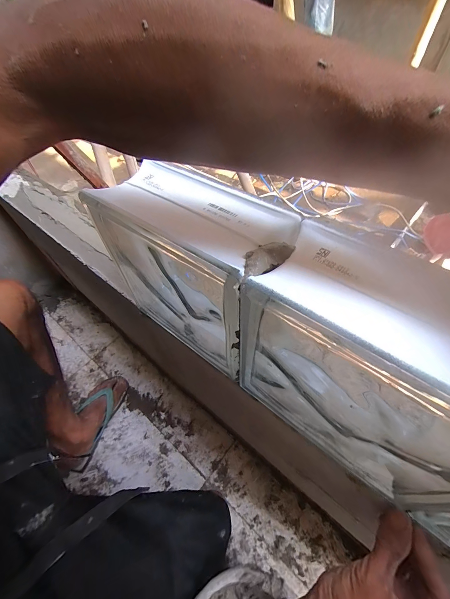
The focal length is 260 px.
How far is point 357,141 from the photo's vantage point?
0.113 m

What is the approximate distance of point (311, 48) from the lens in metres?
0.099

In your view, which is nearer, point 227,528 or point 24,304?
point 24,304

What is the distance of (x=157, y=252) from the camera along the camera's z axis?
217mm

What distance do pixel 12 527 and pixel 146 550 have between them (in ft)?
0.641

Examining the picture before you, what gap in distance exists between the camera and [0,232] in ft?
2.482

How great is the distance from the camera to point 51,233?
51.1cm

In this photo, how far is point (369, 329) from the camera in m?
0.156

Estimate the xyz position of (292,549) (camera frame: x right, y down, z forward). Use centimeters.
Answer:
(14.4, 53.2, 54.8)

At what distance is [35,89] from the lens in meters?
0.122

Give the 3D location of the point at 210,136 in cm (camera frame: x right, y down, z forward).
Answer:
(-0.8, -8.9, 14.0)

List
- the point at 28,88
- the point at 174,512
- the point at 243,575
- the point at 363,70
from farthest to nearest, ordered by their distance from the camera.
the point at 174,512 → the point at 243,575 → the point at 28,88 → the point at 363,70

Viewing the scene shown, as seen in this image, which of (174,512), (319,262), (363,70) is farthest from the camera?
(174,512)

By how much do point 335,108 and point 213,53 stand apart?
0.054 m

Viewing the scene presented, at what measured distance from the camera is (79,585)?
0.356 metres

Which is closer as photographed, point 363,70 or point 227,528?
point 363,70

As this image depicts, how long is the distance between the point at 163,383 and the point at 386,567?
0.649 metres

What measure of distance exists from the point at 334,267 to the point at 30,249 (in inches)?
38.94

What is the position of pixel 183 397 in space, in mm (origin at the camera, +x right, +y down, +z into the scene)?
(-121, 288, 757)

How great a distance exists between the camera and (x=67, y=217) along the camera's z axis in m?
0.535

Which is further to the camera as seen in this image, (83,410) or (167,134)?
(83,410)

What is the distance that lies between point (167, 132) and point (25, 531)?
50.9 centimetres

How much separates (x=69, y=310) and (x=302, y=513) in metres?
0.950
